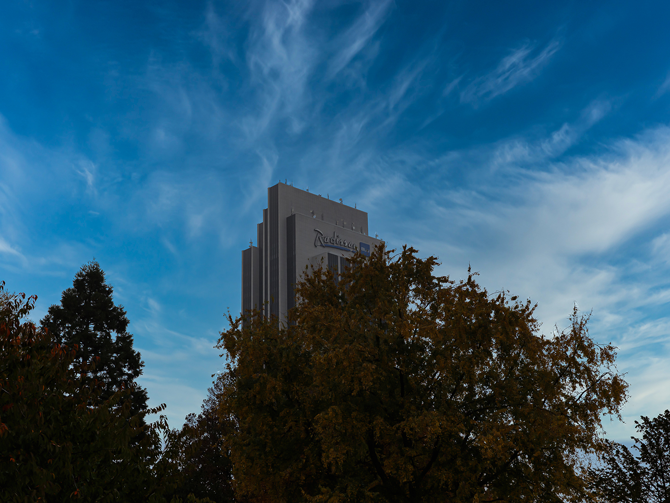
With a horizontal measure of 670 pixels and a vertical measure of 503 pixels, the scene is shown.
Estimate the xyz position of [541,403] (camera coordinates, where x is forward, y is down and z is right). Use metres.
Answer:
(17.77, 5.01, 6.79)

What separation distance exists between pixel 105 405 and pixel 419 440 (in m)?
12.3

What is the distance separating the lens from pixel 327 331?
19971mm

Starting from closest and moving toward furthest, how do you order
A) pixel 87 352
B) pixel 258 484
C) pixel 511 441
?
pixel 511 441, pixel 258 484, pixel 87 352

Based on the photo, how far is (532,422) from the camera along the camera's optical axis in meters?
16.5

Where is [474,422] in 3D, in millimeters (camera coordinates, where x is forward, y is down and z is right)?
(17260, 5465, 4465)

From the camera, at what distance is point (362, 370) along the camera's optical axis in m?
16.9

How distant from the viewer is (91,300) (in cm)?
3970

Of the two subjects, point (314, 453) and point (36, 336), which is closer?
point (36, 336)

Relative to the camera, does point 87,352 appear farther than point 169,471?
Yes

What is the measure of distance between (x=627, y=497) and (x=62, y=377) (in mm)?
29059

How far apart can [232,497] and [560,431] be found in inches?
986

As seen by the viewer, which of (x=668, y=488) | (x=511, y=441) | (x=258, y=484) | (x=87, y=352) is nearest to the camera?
(x=511, y=441)

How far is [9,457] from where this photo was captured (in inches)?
305

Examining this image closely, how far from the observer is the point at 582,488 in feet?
56.3

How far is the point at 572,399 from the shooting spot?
1869cm

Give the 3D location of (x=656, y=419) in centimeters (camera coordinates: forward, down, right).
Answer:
(2885, 902, 1720)

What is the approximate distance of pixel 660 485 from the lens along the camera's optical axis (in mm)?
27652

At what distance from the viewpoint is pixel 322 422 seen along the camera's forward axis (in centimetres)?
1644

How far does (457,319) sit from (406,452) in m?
4.50

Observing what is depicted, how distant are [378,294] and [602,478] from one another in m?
17.6

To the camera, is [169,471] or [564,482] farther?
[564,482]

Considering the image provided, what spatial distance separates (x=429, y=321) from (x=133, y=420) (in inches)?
439
